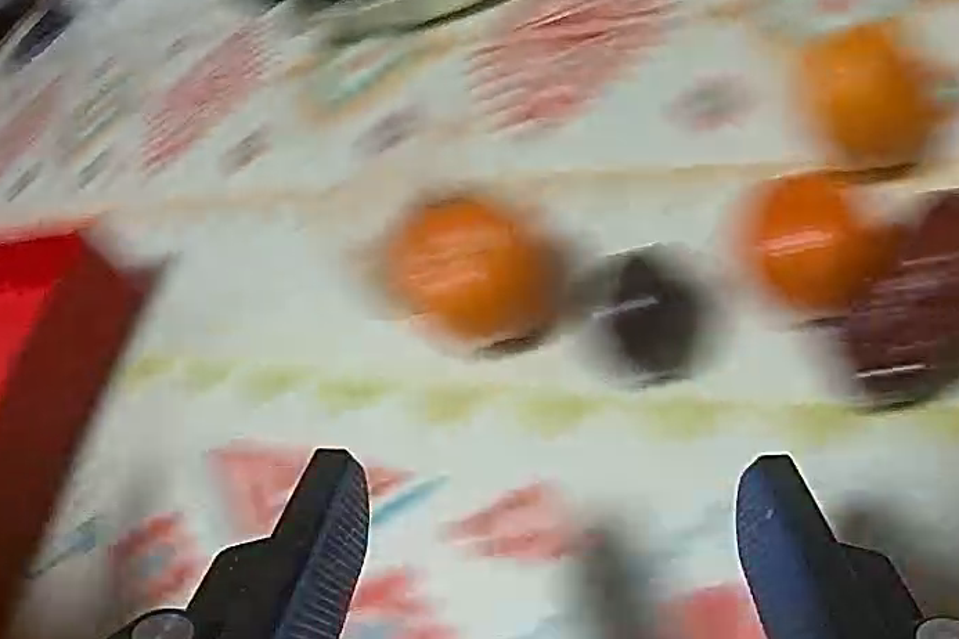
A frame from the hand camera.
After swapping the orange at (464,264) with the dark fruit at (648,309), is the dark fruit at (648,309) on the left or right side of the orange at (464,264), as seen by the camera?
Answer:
left
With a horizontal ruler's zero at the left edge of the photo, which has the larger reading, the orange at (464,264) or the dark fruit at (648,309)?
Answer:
the dark fruit
